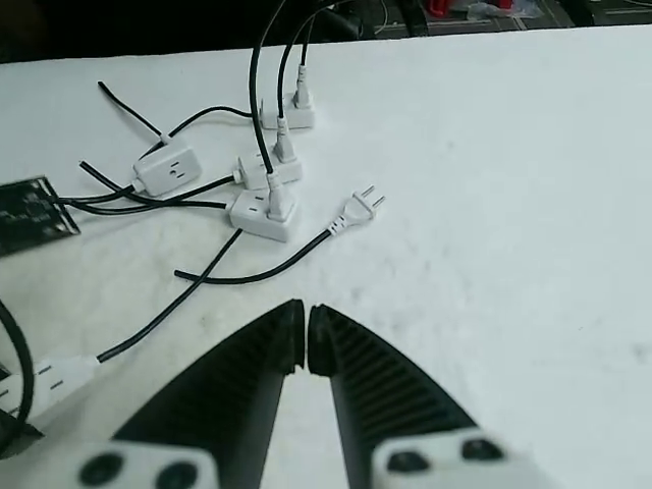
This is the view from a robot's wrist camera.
Tell me the distance between the camera and the spot at column 554, row 392.
A. 7.5 inches
B. 10.8 inches
C. 15.6 inches
Answer:
B
I'd like to know the distance between the spot at column 197, row 440 and the spot at column 562, row 227.
A. 43.3 inches
B. 79.7 inches
C. 23.5 inches
D. 12.7 inches
Answer:
D
Please give distance of the spot at column 322, row 212 from the spot at column 350, row 58.
A. 4.6 inches
B. 2.8 inches
C. 7.6 inches
D. 12.3 inches
Answer:
C
From where this photo was taken, how far away is the spot at column 322, row 212?
A. 13.9 inches
B. 53.4 inches
C. 27.2 inches
Answer:
A
